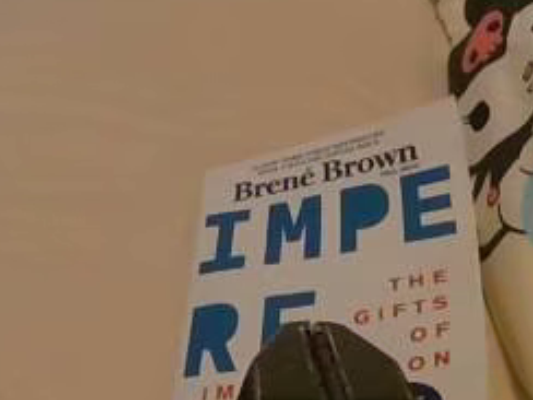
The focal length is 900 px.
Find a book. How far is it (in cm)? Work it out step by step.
Location: (341, 283)
Endpoints: (183, 334), (479, 267)
Size in pixels = sqrt((479 - 183)^2 + (334 - 267)^2) = 303 px
Real size: about 14.0 cm
Distance from the camera = focal length * real size / size in pixels = 900 * 14.0 / 303 = 41.6 cm
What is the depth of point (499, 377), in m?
0.402
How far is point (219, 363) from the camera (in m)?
0.406
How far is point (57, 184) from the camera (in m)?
0.526
